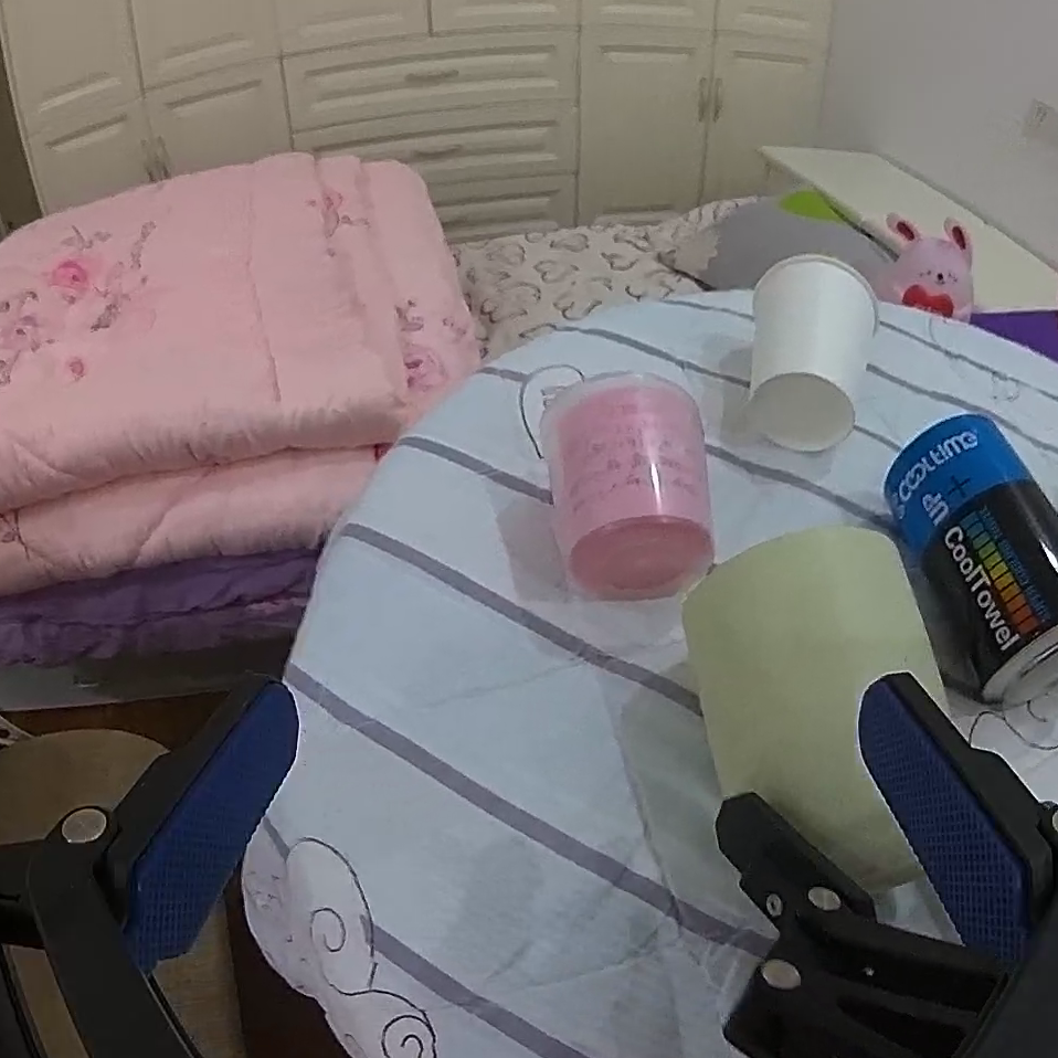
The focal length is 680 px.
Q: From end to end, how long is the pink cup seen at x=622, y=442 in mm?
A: 85 millimeters
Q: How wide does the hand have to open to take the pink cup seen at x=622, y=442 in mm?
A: 58 millimeters
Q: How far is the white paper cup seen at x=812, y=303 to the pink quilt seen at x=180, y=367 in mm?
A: 650 millimeters
